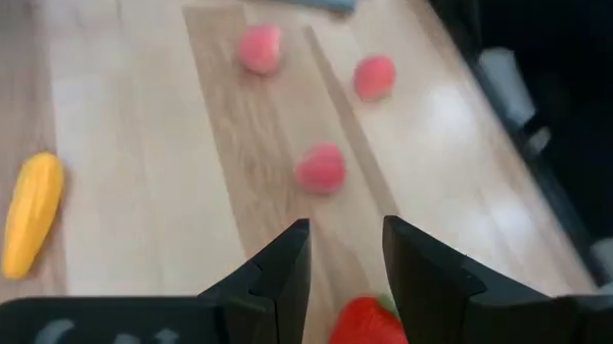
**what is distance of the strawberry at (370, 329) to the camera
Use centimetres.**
roughly 16.8 cm

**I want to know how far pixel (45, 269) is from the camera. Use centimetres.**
roughly 16.8 cm

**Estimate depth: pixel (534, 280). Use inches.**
roughly 9.0 in

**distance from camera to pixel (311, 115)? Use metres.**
roughly 0.243 m

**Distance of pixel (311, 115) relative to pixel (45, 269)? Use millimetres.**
roughly 179 mm

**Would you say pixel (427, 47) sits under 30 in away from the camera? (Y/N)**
Y

